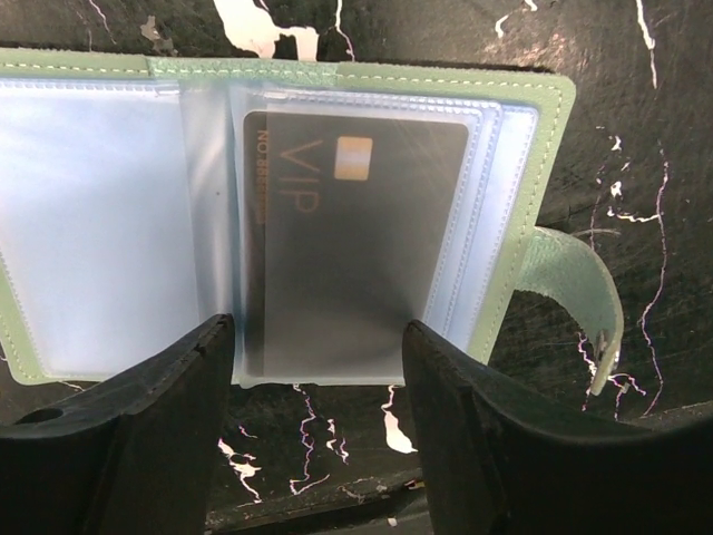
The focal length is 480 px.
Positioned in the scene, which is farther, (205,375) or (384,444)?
(384,444)

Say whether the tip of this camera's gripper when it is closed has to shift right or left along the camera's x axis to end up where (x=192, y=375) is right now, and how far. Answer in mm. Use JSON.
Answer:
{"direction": "left", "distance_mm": 24}

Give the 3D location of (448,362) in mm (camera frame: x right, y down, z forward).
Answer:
(20, 21, 105)

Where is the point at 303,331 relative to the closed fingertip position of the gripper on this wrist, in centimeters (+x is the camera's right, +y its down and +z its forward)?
(-0.4, 0.1, 0.3)

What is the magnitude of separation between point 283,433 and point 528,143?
0.132m

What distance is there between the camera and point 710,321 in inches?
6.68

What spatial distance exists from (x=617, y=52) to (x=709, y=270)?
8.0 centimetres

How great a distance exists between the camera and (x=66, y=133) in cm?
11.7

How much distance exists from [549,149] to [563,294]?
4.6cm

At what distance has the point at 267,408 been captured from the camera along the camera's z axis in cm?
17.5

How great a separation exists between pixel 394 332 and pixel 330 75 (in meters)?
0.080

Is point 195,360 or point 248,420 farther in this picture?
point 248,420

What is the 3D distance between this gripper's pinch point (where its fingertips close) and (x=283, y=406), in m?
0.044

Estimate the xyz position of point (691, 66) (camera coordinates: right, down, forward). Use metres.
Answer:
(0.083, -0.050, 0.124)

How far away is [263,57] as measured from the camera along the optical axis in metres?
0.113

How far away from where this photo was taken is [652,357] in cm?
17.7

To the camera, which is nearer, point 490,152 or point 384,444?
point 490,152

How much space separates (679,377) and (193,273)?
17.7 centimetres

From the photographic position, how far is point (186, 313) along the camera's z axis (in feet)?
0.483

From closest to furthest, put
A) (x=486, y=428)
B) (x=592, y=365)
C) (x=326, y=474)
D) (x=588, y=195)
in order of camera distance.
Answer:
(x=486, y=428), (x=588, y=195), (x=592, y=365), (x=326, y=474)

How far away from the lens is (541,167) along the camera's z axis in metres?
0.131

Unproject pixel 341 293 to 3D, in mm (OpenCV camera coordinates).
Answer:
(-5, 8, 144)

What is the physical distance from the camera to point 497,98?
120mm

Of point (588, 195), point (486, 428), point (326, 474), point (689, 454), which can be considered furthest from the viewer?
point (326, 474)

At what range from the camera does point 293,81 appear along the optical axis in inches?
4.52

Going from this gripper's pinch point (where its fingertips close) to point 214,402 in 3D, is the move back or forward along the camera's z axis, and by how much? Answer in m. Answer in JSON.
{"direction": "back", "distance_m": 0.023}

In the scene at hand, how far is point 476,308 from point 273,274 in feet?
0.210
